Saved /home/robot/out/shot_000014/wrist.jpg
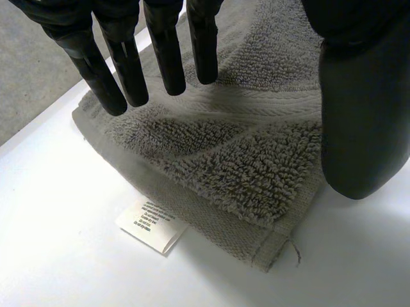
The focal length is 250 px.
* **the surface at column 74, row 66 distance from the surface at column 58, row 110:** 17.8 centimeters
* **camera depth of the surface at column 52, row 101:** 62.5 centimeters
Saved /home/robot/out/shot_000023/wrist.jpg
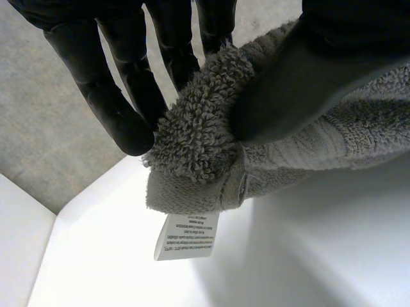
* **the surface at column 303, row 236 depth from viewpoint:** 23.6 centimeters
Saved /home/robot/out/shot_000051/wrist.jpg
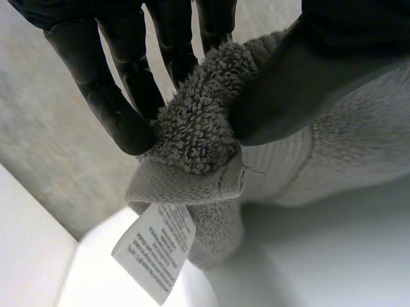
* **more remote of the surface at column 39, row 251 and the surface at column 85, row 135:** the surface at column 85, row 135
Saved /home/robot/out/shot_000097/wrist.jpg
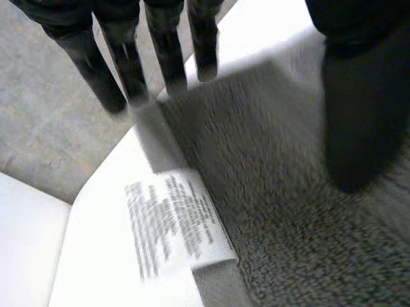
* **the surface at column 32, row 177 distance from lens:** 49.8 centimeters
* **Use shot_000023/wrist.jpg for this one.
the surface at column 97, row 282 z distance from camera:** 35.2 centimeters
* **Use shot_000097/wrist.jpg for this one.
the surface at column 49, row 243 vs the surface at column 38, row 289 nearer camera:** the surface at column 38, row 289
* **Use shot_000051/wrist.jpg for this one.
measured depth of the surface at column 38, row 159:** 57.7 centimeters
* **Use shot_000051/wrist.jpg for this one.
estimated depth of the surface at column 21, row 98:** 53.7 centimeters
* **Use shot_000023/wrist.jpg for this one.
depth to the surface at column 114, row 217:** 46.8 centimeters
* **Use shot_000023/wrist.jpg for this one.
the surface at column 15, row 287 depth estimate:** 43.0 centimeters
